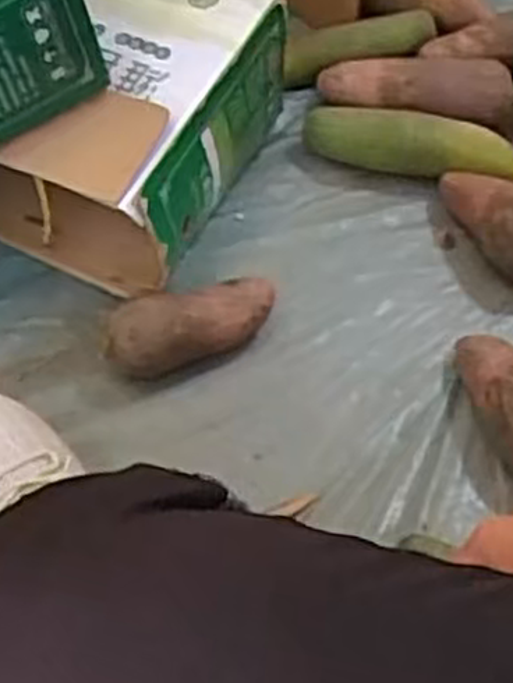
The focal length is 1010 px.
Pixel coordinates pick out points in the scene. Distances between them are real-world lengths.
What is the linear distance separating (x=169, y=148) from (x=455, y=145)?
0.310 meters

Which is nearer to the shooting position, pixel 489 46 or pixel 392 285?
pixel 392 285

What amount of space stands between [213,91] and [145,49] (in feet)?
0.241

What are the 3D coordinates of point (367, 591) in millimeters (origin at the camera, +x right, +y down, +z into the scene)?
(32, 72, 294)

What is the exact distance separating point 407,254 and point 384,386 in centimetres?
15.1

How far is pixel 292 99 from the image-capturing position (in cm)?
103.1

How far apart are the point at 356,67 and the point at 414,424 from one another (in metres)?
0.374

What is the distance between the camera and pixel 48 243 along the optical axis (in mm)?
875

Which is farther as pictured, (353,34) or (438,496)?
(353,34)

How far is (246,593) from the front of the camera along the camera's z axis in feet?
0.923

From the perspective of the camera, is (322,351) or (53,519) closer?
(53,519)

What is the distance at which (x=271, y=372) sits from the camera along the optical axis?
2.699 ft

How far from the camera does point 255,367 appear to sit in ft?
2.700

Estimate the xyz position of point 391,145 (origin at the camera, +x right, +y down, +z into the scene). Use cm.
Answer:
(12.6, -18.4, 96.3)

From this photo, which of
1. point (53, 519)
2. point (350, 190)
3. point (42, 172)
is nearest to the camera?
point (53, 519)

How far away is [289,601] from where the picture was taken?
0.283 meters

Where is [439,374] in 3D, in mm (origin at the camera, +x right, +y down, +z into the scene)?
(149, 27, 839)

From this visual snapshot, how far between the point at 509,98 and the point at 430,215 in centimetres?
14.0

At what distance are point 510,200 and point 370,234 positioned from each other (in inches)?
5.05

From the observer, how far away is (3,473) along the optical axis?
65.3cm

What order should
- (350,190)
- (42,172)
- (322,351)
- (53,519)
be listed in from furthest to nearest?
1. (350,190)
2. (322,351)
3. (42,172)
4. (53,519)

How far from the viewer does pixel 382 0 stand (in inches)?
40.86

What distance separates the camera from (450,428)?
806 millimetres
